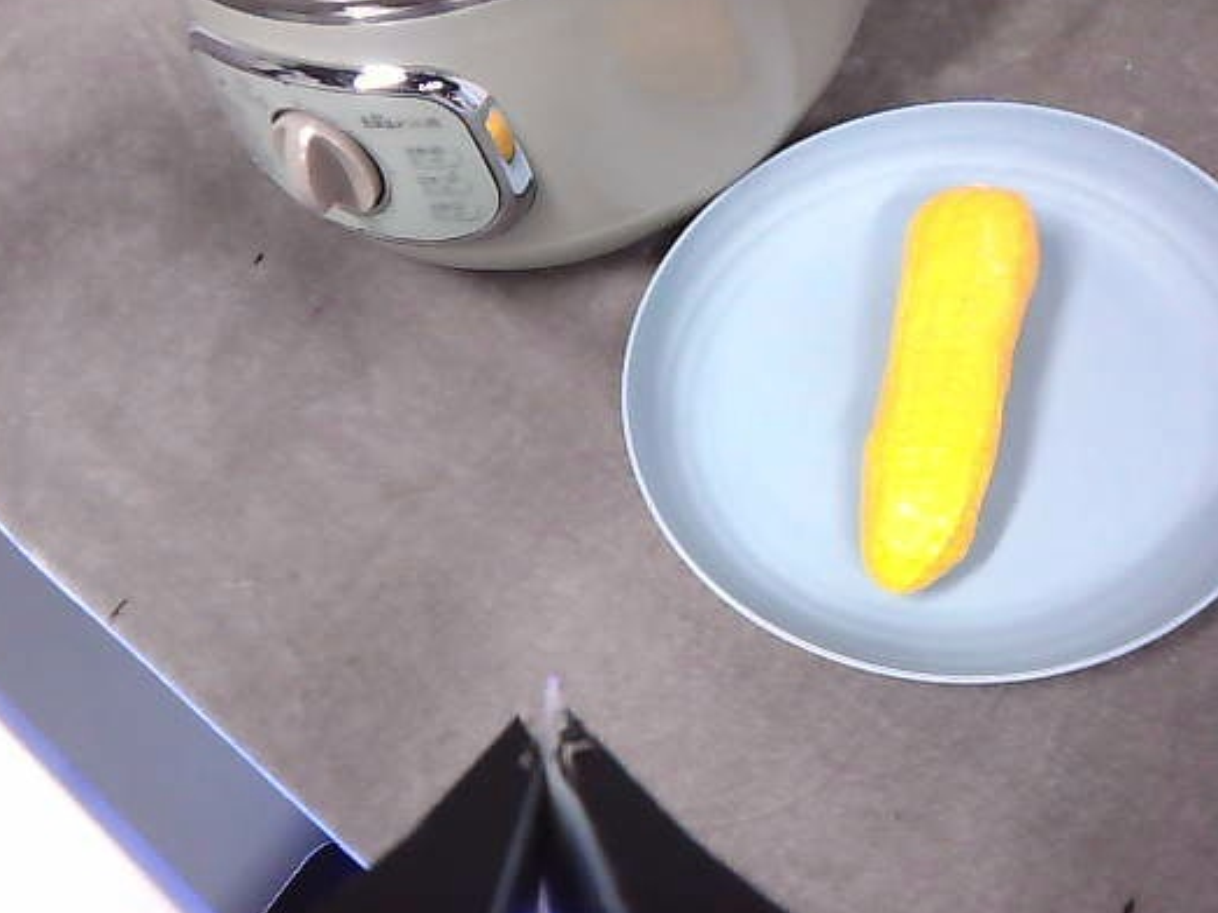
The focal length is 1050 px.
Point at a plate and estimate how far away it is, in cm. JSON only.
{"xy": [1158, 448], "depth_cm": 31.9}
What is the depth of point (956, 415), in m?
0.309
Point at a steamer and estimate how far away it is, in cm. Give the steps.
Position in the image: (669, 122)
Edges: (234, 126), (792, 126)
Span in pixels = 792 − 234 = 558 px
True span ≈ 19.2 cm
Distance = focal length × true span ÷ span in pixels = 1050 × 19.2 ÷ 558 = 36.1 cm
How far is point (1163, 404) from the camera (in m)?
0.323
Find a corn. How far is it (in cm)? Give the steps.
Position in the image: (946, 385)
Edges: (905, 596), (985, 187)
Span in pixels = √((985 − 905)² + (596 − 187)²) = 417 px
True span ≈ 12.9 cm
Distance = focal length × true span ÷ span in pixels = 1050 × 12.9 ÷ 417 = 32.5 cm
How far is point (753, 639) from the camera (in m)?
0.335
